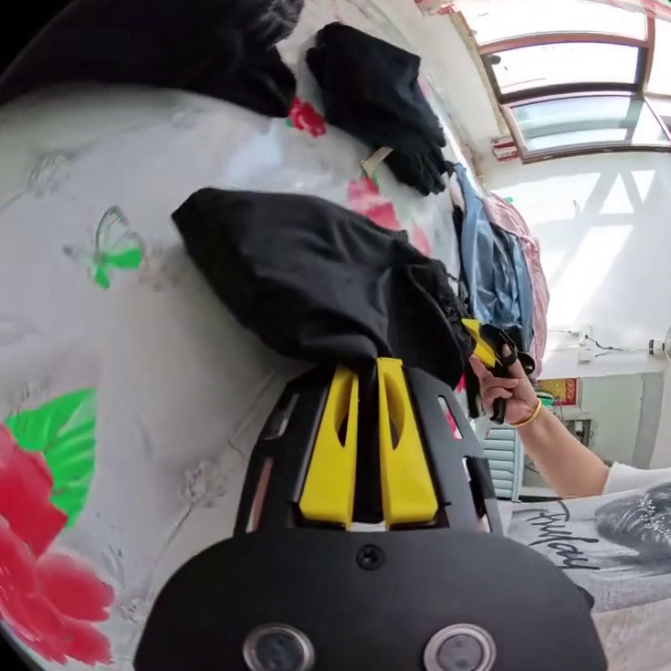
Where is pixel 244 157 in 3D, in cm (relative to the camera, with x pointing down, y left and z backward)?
(-14.9, 8.1, -18.3)

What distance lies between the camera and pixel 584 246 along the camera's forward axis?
4.159 feet

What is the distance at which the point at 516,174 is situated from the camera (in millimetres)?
1537

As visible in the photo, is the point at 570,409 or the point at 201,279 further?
the point at 570,409

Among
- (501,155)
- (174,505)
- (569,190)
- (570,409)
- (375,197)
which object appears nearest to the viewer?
(174,505)

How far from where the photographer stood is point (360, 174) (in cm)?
31.5

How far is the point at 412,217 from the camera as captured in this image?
1.404 feet

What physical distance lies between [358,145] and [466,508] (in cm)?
42.2

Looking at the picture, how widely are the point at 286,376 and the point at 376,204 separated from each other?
0.895 ft

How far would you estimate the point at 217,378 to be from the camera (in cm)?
15.5

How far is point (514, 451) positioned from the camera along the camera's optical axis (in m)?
1.625

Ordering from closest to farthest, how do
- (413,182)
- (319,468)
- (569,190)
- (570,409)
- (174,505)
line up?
(319,468) < (174,505) < (413,182) < (569,190) < (570,409)

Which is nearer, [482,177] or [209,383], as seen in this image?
[209,383]

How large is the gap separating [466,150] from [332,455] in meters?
2.289

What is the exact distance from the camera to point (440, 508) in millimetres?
55

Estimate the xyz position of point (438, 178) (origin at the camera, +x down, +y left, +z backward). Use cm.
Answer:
(-31.0, -18.8, -42.3)

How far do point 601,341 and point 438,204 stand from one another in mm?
1835

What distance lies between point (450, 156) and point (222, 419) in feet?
4.094

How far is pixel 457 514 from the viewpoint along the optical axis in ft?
0.169

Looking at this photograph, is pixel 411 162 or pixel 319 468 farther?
pixel 411 162

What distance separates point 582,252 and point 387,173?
1989 mm

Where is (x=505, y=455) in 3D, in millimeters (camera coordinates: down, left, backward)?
(988, -1395, -1677)

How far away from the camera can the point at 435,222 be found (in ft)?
1.755
